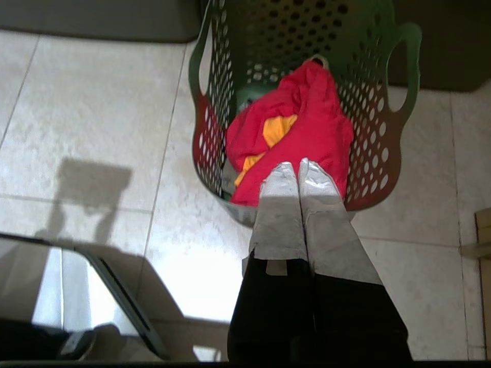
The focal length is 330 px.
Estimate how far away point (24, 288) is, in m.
0.412
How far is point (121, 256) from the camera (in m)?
0.670
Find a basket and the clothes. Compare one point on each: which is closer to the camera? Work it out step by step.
Basket: pixel (380, 132), depth ≈ 49.7 cm
Clothes: pixel (314, 122), depth ≈ 58.3 cm
Comparison: 49.7 < 58.3
Closer to the camera: basket
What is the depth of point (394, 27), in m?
0.497
